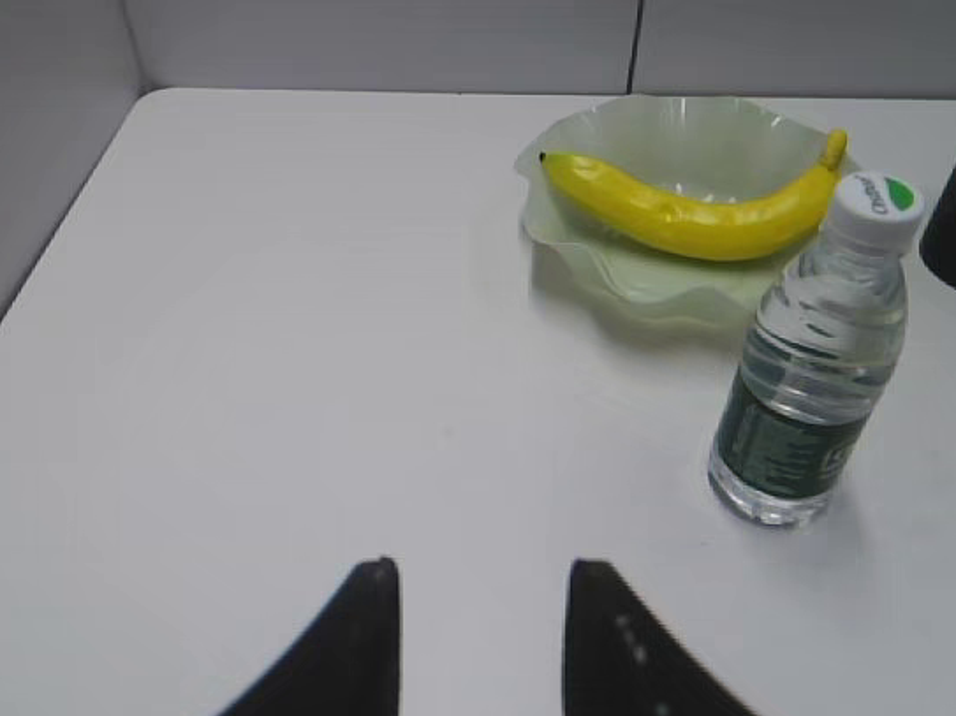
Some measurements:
If a claw at its widest opening fit the bottle seen at (x=823, y=347) with no room to spare, could it pick up the white cap seen at (x=874, y=210)?
[a] yes
[b] no
a
If the white cap seen at (x=874, y=210) is the target, which direction of camera turn would worsen the aim, left or right?
[a] left
[b] right
a
Would you advise leaving a bigger empty area for the bottle seen at (x=823, y=347) than for the white cap seen at (x=874, y=210) on a desk?
[a] yes
[b] no
a
